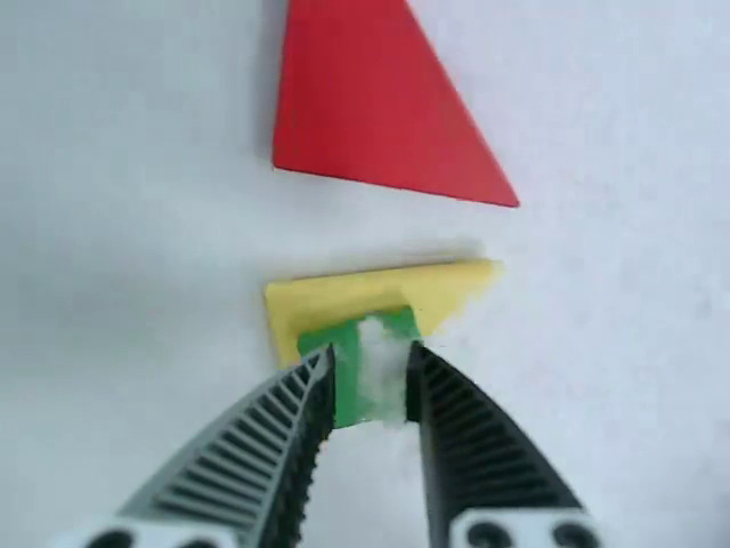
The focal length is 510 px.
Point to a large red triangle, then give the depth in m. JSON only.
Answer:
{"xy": [376, 103], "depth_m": 0.126}

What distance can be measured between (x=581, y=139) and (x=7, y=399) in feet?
0.670

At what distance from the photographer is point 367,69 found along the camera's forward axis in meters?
0.123

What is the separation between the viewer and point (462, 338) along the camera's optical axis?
0.165m

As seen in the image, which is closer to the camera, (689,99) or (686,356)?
(689,99)

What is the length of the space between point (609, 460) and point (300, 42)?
17.9 centimetres

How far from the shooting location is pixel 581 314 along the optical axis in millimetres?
161

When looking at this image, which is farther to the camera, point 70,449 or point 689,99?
point 70,449

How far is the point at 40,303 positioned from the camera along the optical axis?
6.35 inches

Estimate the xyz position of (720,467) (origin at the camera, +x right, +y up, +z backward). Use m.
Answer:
(0.136, -0.074, -0.197)

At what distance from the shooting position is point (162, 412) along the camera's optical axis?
183mm

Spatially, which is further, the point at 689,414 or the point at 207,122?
the point at 689,414

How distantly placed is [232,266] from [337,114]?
2.19 inches

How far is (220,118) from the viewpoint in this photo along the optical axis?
13.2 centimetres

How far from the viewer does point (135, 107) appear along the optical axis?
0.131 meters

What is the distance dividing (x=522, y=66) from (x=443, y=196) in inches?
1.46

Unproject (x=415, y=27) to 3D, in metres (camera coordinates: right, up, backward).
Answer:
(0.012, 0.056, -0.119)

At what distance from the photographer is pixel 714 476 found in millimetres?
200
